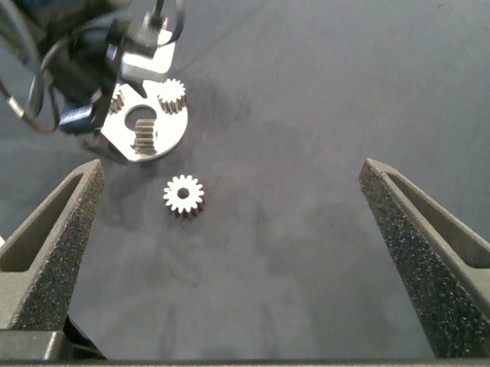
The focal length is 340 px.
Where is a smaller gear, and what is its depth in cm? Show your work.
Pixel: (172, 99)
Edge pixels: (171, 79), (171, 113)
Size in pixels = 113 - 79 = 34 px
Real size ≈ 4.7 cm
Distance = focal length * real size / size in pixels = 340 * 4.7 / 34 = 47.0 cm
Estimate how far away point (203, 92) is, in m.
0.508
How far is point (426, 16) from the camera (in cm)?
53.8
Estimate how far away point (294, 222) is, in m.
0.420
